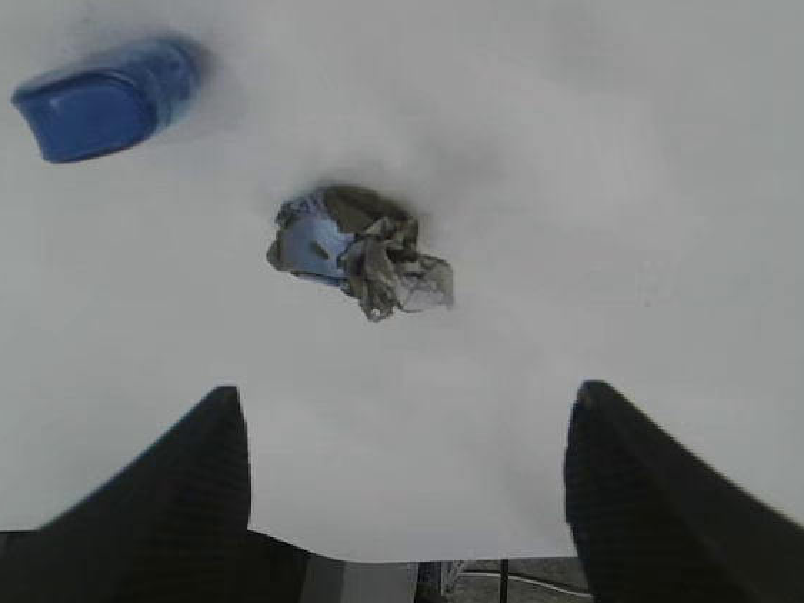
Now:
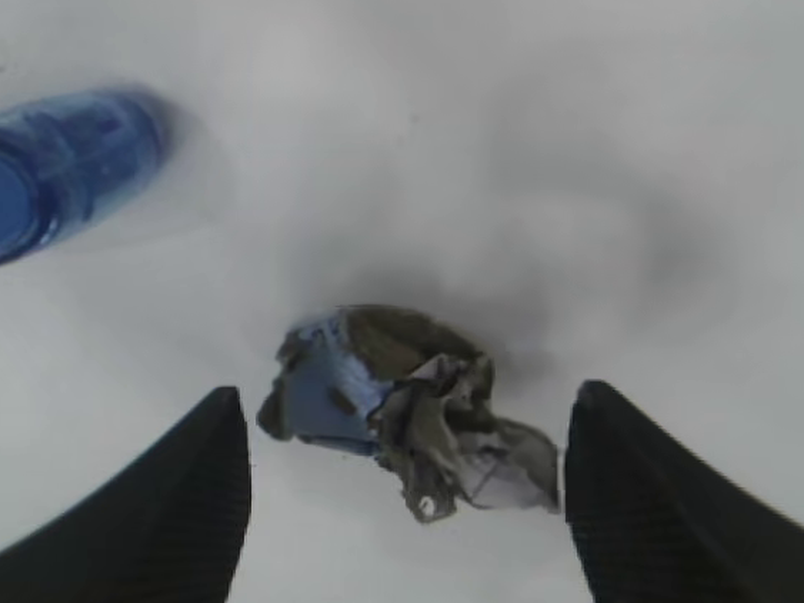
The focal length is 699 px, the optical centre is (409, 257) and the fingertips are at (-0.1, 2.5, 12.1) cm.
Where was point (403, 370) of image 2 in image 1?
[360, 227]
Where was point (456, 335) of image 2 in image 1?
[394, 205]
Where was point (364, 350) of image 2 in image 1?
[335, 212]
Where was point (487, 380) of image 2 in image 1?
[414, 233]
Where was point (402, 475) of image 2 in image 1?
[359, 295]
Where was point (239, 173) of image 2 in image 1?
[249, 97]
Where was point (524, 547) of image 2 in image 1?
[437, 337]
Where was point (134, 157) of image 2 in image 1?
[188, 86]
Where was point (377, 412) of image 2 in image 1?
[343, 255]
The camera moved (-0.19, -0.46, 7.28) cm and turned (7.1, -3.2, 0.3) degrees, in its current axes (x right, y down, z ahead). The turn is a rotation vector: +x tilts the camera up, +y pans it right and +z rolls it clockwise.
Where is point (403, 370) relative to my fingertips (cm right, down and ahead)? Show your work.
In image 1: (360, 227)
Lens distortion: small
Without the rotation = (360, 227) rotated by (-7.1, 3.2, -0.3) degrees = (399, 314)
Shift in y = 314 - 370 = -56 px
Pixels from centre = 314 - 257 = 57 px
Depth = (focal length * move down - pixels from centre * move ahead) / shift = (699 * (-0.46) - 57 * 7.28) / (-56) = (-321.54 - 414.96) / (-56) = -736.5 / (-56) = 13.2 cm
Right of the camera = (x - centre x) * depth / focal length = (403 - 409) * 13.2 / 699 = -0.1 cm
Down from the camera = (y - centre y) * depth / focal length = (370 - 257) * 13.2 / 699 = 2.1 cm
Offset = (right, down, depth) - fingertips = (-0.1, 2.1, 13.2) - (-0.1, 2.5, 12.1) = (0.0, -0.4, 1.1) cm
Is that point where the fingertips would close? maybe
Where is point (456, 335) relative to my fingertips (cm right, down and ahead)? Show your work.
In image 1: (394, 205)
Lens distortion: small
Without the rotation = (394, 205) rotated by (-7.1, 3.2, -0.3) degrees = (433, 292)
Shift in y = 292 - 335 = -43 px
Pixels from centre = 292 - 257 = 35 px
Depth = (focal length * move down - pixels from centre * move ahead) / shift = (699 * (-0.46) - 35 * 7.28) / (-43) = (-321.54 - 254.8) / (-43) = -576.34 / (-43) = 13.4 cm
Right of the camera = (x - centre x) * depth / focal length = (456 - 409) * 13.4 / 699 = 0.9 cm
Down from the camera = (y - centre y) * depth / focal length = (335 - 257) * 13.4 / 699 = 1.5 cm
Offset = (right, down, depth) - fingertips = (0.9, 1.5, 13.4) - (-0.1, 2.5, 12.1) = (1.0, -1.0, 1.3) cm
Is that point where the fingertips would close? no
